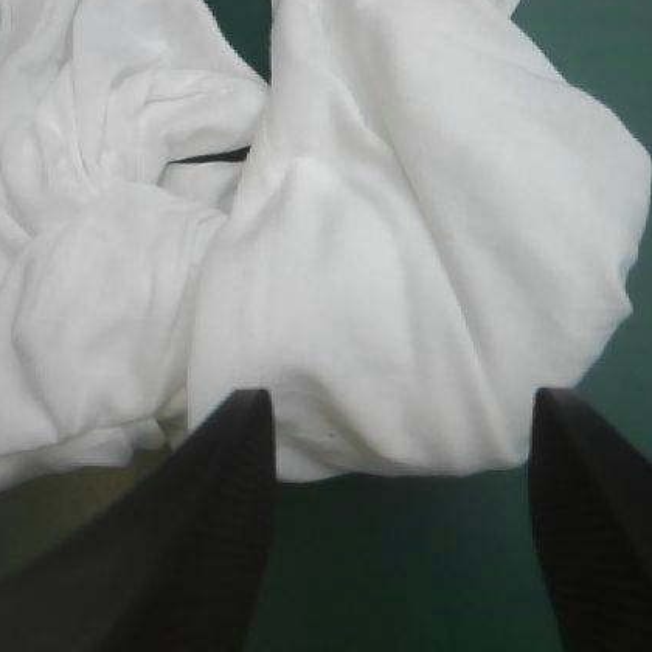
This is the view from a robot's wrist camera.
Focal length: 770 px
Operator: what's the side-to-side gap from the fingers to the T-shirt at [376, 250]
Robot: left 0.008 m
